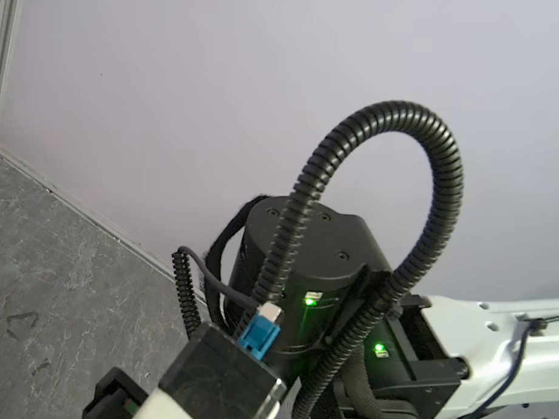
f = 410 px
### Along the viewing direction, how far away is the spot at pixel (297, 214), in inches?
6.0 inches.

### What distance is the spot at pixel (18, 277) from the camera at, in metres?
0.492 metres.

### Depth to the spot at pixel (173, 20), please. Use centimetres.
59.7 centimetres.

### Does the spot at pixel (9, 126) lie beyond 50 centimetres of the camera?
Yes.

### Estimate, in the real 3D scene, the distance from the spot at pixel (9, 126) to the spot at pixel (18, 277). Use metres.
0.333 metres.

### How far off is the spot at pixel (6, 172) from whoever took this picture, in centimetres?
61.5 centimetres.

